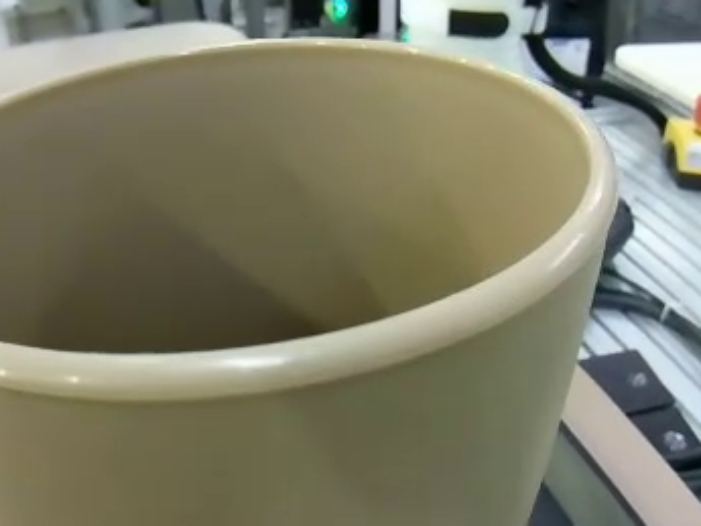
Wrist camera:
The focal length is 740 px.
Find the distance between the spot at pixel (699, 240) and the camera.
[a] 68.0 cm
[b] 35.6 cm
[a]

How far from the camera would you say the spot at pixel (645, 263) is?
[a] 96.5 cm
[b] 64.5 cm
[b]

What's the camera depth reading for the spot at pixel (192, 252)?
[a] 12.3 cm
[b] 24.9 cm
[a]

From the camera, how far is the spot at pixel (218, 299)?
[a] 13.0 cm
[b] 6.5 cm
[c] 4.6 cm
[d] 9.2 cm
[a]

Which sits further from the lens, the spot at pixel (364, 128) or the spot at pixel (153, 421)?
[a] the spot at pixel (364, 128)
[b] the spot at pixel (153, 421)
[a]

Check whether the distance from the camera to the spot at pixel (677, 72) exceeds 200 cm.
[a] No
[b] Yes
[a]

